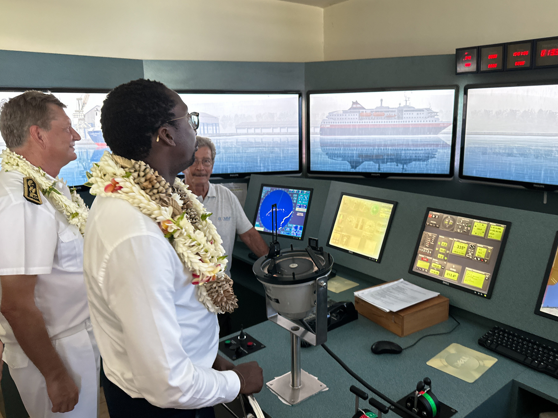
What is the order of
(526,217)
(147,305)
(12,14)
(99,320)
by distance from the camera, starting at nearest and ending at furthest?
(147,305)
(99,320)
(526,217)
(12,14)

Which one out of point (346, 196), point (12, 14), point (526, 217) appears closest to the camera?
point (526, 217)

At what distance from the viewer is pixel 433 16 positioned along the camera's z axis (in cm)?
339

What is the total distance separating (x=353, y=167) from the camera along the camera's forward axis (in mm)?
3408

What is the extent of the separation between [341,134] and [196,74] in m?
1.20

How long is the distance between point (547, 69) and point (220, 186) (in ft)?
7.02

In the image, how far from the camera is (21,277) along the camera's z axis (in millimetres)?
1449

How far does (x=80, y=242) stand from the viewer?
1649 mm

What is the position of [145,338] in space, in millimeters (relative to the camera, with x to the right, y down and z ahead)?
(-280, 273, 908)

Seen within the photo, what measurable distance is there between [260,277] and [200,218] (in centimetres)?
24

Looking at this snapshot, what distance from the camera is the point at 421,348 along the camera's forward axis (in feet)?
5.23

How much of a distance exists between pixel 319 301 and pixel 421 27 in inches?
120

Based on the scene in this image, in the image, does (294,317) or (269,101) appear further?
(269,101)

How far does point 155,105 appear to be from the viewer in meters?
1.01

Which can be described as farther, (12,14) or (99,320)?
(12,14)

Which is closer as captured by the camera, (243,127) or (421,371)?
(421,371)

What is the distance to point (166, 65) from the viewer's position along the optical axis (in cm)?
315

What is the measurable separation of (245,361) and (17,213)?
3.08ft

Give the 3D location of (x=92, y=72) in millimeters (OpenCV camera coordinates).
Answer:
(-1235, -905, 2881)

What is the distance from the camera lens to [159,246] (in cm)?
93

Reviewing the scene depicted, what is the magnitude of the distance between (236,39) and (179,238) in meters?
3.16

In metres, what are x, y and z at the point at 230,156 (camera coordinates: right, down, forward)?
(-0.38, -0.41, 3.34)

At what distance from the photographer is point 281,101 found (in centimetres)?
344
